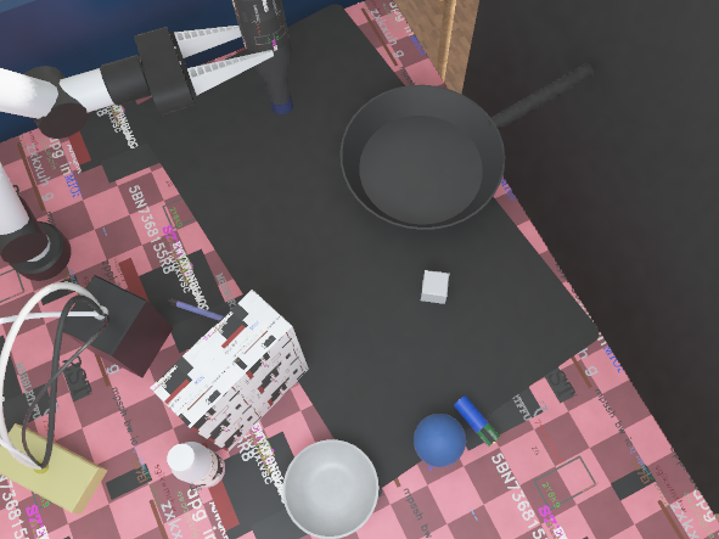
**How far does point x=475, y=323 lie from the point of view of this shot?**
Maybe 98.4 cm.

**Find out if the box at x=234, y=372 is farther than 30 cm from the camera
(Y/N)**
Y

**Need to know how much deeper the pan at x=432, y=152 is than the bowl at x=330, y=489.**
Something like 17.6 cm.

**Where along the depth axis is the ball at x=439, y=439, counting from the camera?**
86.1 cm.

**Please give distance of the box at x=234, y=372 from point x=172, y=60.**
My estimate is 41.5 cm.

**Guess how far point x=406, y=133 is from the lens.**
109.2 cm.

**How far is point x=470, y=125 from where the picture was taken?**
Roughly 107.9 cm from the viewpoint.

